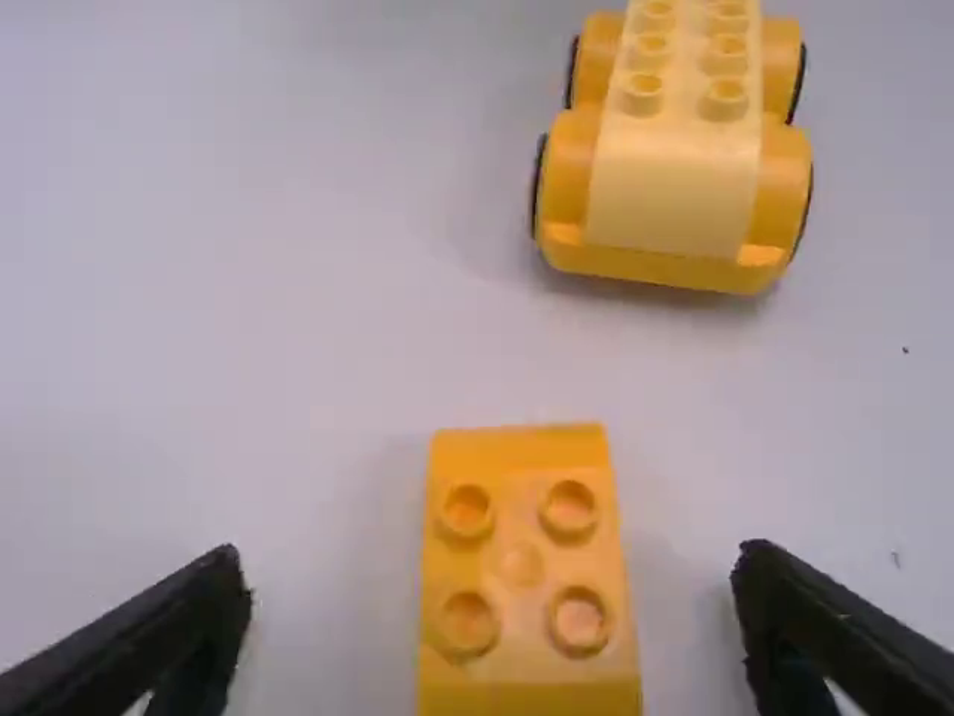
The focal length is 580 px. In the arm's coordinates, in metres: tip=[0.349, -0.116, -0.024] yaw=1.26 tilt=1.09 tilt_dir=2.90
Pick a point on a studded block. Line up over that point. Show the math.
Studded block: at (522, 567)
Going straight down, the gripper lands at: (492, 574)
Gap right in the image ~ 0.006 m
Gap up in the image ~ -0.001 m
Image right, in the arm's axes = (cos(yaw), sin(yaw)) = (cos(1.26), sin(1.26)) = (0.306, 0.952)
Image up, in the arm's axes = (-sin(yaw), cos(yaw)) = (-0.952, 0.306)
Move = gap right * image right + gap up * image up = 0.006 * (0.306, 0.952) + (-0.001) * (-0.952, 0.306) = (0.003, 0.005) m
New position = tip + move = (0.349, -0.116) + (0.003, 0.005) = (0.352, -0.111) m
Distance to move = sqrt(0.003**2 + 0.005**2) = 0.006 m
Lined up before the move (within 0.02 m)? 0.006 < 0.02, so yes
